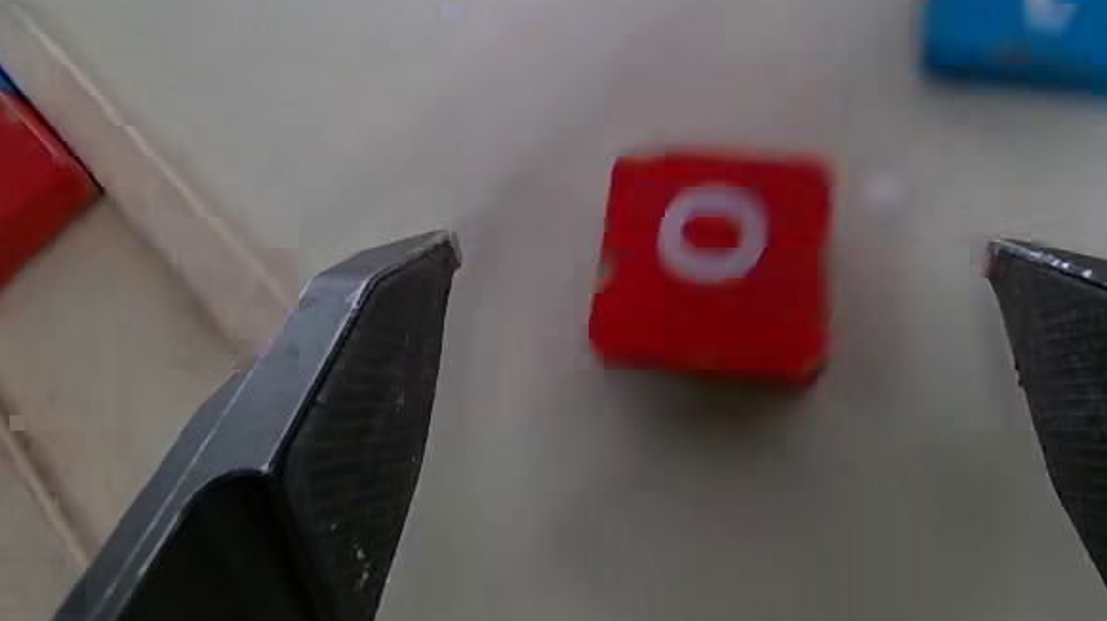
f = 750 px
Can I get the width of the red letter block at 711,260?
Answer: about 2.9 centimeters
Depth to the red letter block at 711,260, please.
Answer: about 9.8 centimeters
